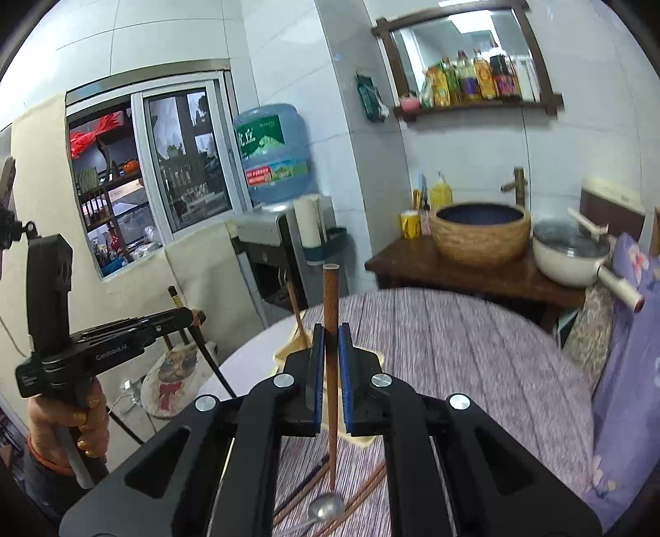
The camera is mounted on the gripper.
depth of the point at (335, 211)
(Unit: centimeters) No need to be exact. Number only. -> 102
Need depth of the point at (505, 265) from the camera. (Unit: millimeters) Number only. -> 672
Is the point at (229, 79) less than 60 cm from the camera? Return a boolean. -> false
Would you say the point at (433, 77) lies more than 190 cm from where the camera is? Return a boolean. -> false
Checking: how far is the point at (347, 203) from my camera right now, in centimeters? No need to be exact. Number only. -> 96
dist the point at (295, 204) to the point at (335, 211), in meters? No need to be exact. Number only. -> 0.24
